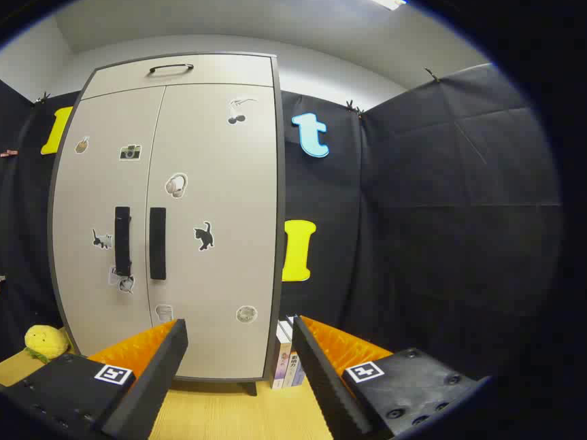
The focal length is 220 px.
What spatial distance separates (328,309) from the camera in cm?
109.9

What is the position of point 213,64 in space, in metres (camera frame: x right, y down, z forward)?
(-0.160, -0.439, 0.384)

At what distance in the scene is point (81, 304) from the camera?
28.0 cm

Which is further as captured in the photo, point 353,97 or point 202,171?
point 353,97

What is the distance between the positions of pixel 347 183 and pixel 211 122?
0.853 m

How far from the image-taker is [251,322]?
0.402 m

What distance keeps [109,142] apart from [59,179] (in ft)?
0.524

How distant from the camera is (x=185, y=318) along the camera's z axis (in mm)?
360

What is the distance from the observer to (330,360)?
3.52 inches

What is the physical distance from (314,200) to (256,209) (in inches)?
26.42

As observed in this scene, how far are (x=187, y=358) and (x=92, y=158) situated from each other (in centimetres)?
56.0

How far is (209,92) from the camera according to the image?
0.379 m

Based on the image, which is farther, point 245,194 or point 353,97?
point 353,97

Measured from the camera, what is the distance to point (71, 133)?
0.863 feet

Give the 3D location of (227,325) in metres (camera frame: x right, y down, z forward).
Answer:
(-0.123, 0.248, 0.387)

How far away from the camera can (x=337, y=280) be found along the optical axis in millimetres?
1102

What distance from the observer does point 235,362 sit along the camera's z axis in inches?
15.53

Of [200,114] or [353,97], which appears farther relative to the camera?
[353,97]

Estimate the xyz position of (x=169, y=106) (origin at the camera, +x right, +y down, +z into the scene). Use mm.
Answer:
(-245, -282, 350)

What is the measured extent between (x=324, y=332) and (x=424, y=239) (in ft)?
2.861

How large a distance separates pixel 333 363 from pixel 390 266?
0.988 metres
